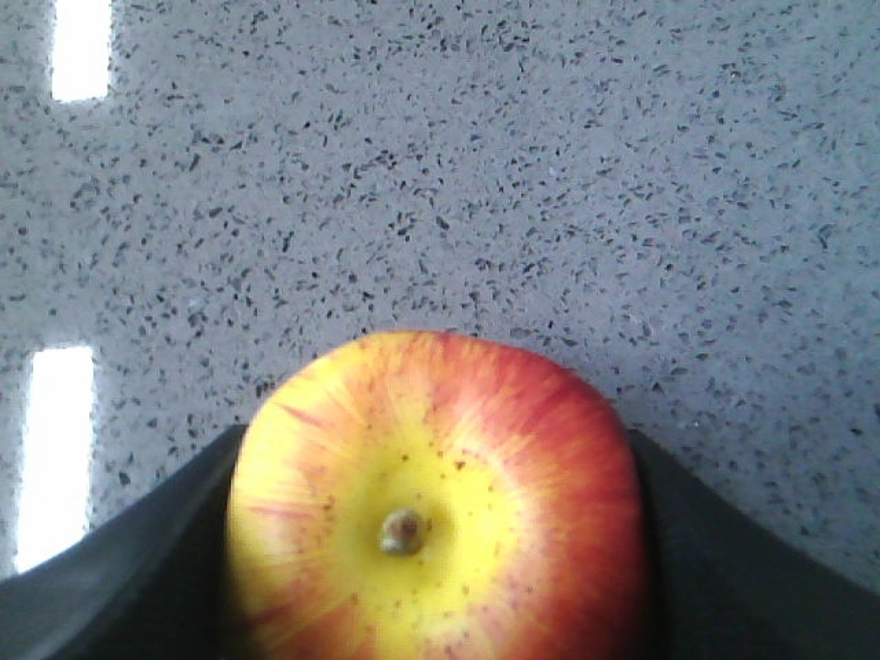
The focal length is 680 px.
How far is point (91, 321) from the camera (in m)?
0.168
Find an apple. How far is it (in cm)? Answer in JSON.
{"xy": [440, 509], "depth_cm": 9.8}
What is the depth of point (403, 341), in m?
0.110
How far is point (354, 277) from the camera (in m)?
0.171
